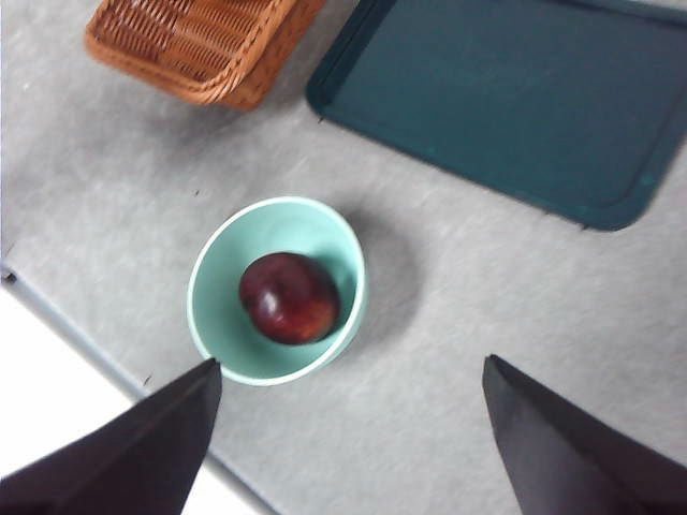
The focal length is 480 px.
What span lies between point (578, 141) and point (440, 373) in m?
0.176

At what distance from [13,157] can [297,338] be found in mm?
419

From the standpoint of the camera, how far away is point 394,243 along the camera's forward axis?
13.45 inches

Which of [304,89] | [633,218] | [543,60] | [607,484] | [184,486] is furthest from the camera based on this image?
[304,89]

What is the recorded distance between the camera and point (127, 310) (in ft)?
1.307

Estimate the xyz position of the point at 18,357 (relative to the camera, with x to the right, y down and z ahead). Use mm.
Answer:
(-289, 88, 420)

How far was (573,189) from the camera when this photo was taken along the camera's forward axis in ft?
1.013

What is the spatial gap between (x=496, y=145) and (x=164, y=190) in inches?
11.04

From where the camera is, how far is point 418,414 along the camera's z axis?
0.986 ft

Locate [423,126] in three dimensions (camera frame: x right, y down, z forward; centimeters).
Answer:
(5.3, -9.7, 35.9)

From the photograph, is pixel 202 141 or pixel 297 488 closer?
pixel 297 488

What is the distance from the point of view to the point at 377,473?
0.297m

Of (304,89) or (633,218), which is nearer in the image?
(633,218)

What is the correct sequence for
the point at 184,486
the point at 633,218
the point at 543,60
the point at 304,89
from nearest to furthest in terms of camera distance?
the point at 184,486 → the point at 633,218 → the point at 543,60 → the point at 304,89

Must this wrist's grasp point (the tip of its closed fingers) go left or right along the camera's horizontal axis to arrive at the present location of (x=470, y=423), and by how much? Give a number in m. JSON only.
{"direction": "right", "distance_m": 0.070}

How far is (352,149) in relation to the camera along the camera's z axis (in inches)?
14.82

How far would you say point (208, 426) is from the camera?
113 mm

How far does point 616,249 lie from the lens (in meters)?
0.293

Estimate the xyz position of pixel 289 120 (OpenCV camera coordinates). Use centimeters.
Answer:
(-5.3, -11.4, 40.6)

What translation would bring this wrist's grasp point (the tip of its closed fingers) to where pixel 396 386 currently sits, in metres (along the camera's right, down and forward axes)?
(0.028, 0.054, 0.187)

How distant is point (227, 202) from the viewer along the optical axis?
1.314 ft

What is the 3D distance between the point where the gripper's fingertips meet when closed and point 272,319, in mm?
169

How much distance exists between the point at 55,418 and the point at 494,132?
0.403 meters

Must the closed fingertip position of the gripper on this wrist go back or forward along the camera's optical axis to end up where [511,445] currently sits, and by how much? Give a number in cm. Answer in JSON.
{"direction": "back", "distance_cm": 1.8}

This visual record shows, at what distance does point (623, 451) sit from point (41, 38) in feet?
2.277

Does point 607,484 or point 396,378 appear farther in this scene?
point 396,378

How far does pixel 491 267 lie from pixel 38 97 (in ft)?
1.690
